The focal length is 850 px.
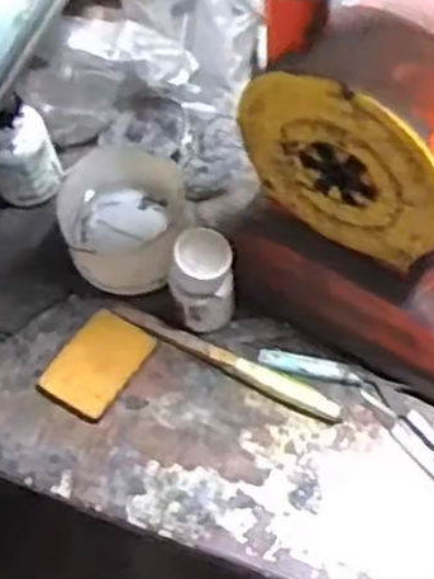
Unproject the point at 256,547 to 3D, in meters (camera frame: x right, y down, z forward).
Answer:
(0.025, 0.168, 0.542)

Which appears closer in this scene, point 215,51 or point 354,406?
point 354,406

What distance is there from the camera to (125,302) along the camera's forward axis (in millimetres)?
636

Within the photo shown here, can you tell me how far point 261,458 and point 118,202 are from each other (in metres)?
0.219

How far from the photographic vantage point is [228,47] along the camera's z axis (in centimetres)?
67.3

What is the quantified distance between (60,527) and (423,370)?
543 mm

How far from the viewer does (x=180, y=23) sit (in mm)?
643

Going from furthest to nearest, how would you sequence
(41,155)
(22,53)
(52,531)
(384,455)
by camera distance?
(52,531) → (41,155) → (384,455) → (22,53)

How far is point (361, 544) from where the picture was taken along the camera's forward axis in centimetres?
53.6

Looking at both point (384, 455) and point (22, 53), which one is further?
point (384, 455)

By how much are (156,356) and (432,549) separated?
0.232m

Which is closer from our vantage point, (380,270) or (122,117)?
(380,270)

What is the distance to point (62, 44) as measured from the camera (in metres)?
0.623

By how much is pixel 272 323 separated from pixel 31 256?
0.613ft

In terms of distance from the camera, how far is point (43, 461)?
57.4 centimetres

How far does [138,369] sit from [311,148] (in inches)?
8.52

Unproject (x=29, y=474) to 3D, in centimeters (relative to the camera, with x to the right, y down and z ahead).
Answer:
(-12.4, 12.3, 57.0)

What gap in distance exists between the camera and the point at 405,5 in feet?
1.484

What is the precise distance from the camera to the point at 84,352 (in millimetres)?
593

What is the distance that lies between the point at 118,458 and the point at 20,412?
7.8 centimetres

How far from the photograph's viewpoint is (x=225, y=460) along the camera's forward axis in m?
0.568

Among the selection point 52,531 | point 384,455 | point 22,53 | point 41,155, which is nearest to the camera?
point 22,53

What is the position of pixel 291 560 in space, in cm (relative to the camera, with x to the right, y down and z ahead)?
(4.8, 17.5, 53.8)
